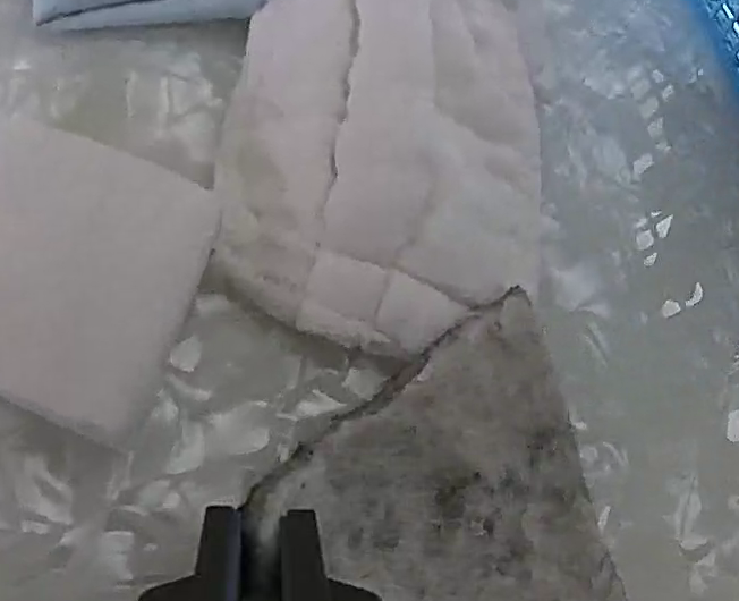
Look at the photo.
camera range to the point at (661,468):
6.9 in
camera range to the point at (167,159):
6.2 in
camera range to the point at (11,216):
4.8 in
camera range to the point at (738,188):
9.3 in
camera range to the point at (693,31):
10.6 in
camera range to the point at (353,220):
5.9 in
